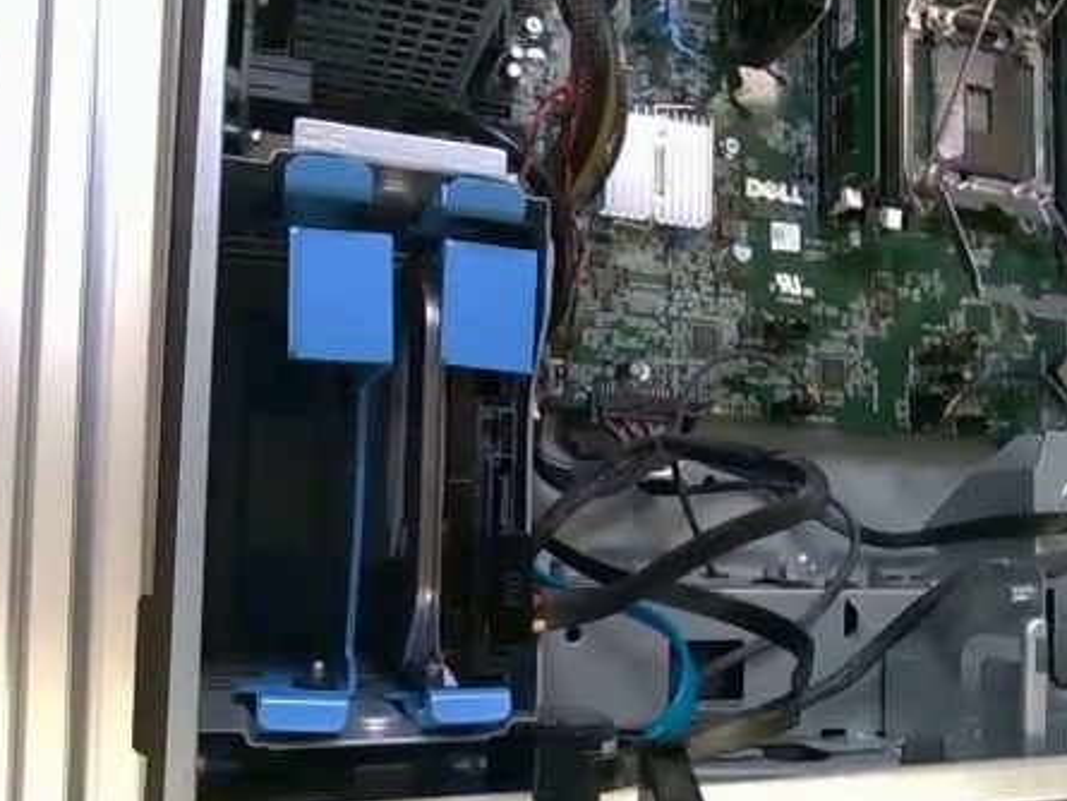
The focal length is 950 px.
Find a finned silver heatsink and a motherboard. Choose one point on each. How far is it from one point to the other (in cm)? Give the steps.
Finned silver heatsink: pixel (662, 178), depth ≈ 35.3 cm
Motherboard: pixel (780, 274), depth ≈ 37.4 cm
Gap across the image ≈ 5.8 cm
Depth gap = 37.4 - 35.3 = 2.1 cm
Distance = sqrt(gap across the image^2 + depth gap^2) = sqrt(5.8^2 + 2.1^2) = 6.2 cm
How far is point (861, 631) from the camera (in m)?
0.284
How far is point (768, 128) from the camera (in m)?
0.375
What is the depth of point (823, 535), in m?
0.379
